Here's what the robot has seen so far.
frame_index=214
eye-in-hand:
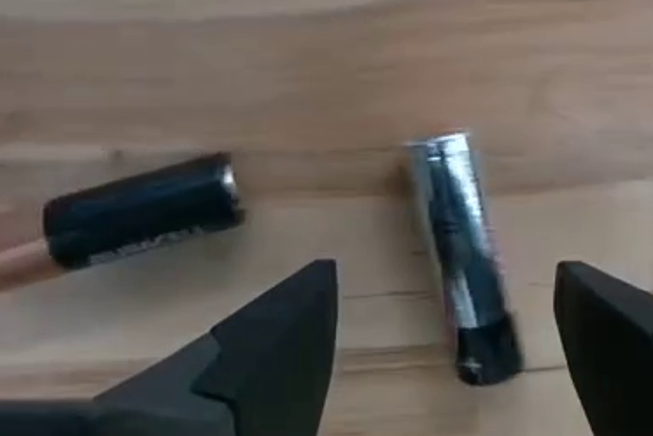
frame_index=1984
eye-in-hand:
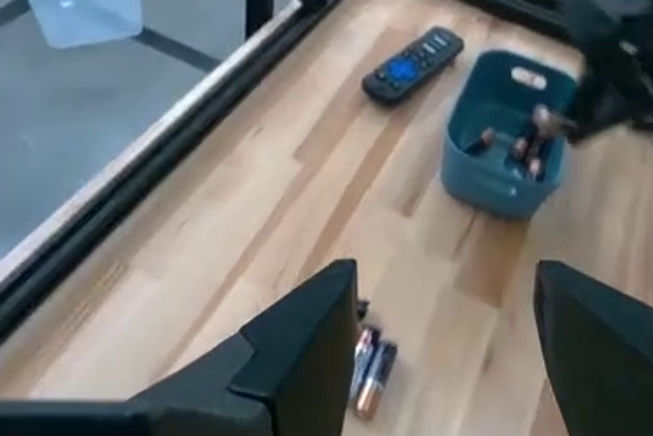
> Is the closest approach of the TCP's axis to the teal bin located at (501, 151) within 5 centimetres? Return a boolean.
False
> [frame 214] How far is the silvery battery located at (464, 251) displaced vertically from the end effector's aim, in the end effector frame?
0.8 centimetres up
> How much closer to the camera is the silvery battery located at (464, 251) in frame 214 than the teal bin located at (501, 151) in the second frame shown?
42.1 centimetres
